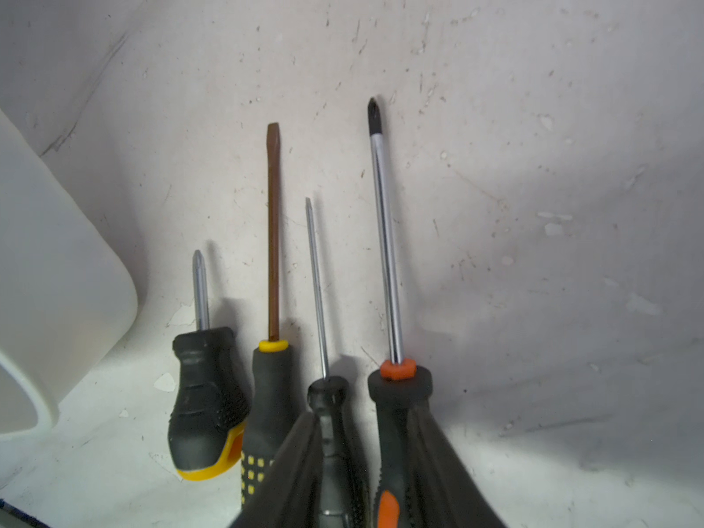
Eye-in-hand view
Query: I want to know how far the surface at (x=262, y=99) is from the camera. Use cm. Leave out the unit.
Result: 14.7
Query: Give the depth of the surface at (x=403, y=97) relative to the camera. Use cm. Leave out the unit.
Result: 12.2
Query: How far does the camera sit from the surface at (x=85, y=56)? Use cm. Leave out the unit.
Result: 19.5
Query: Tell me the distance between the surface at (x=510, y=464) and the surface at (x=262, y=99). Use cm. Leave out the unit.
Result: 18.5
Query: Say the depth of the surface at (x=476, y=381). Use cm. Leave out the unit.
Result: 11.6
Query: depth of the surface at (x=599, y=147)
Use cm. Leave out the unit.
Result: 9.8
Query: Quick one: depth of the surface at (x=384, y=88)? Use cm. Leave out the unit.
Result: 12.4
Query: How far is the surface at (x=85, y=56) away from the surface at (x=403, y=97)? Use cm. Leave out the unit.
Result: 21.6
